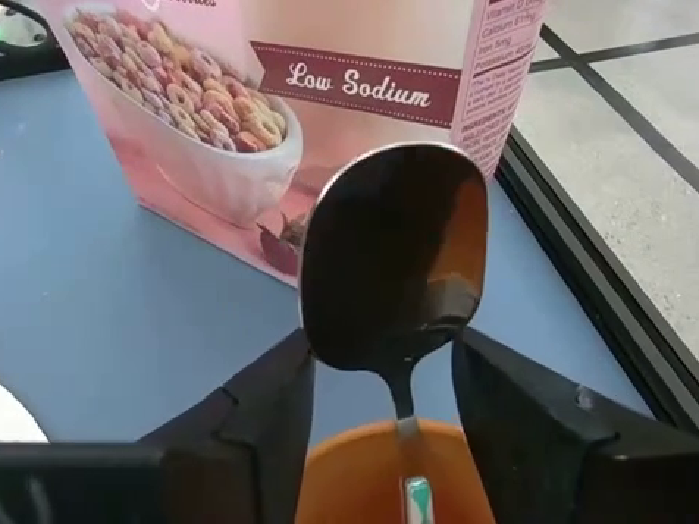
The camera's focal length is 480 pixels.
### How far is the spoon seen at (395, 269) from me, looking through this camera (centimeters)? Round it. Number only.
10

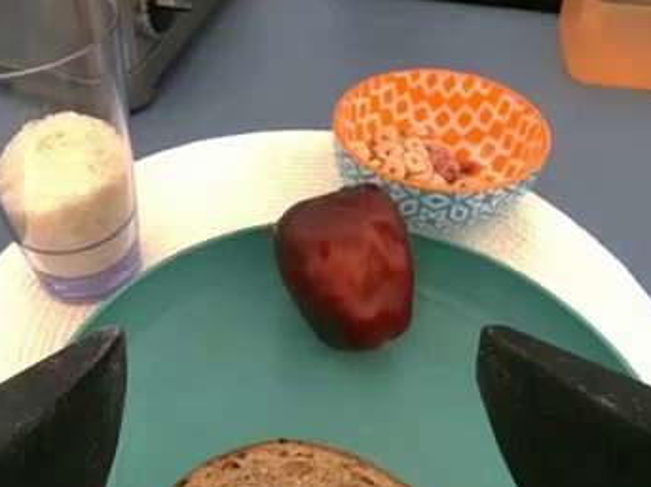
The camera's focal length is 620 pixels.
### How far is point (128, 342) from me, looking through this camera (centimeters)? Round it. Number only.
28

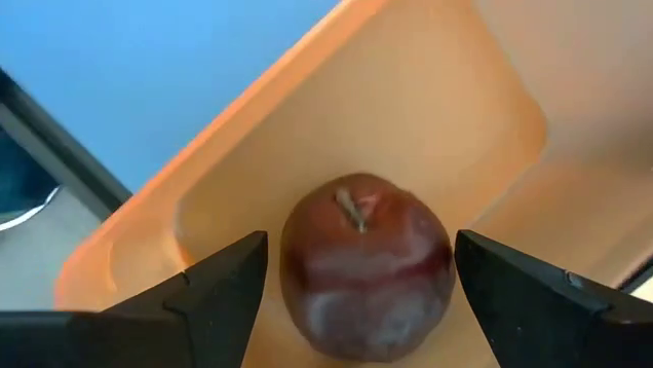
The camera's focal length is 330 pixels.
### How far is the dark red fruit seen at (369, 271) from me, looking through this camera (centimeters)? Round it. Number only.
10

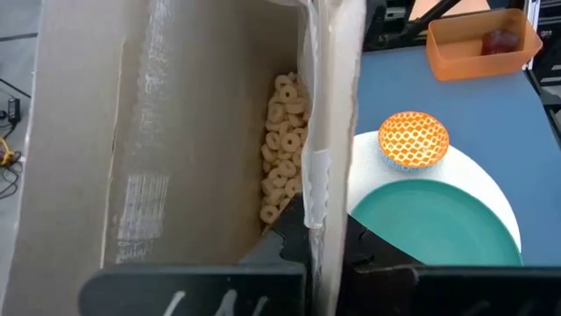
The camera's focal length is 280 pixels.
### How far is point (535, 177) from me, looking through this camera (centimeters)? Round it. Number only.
49

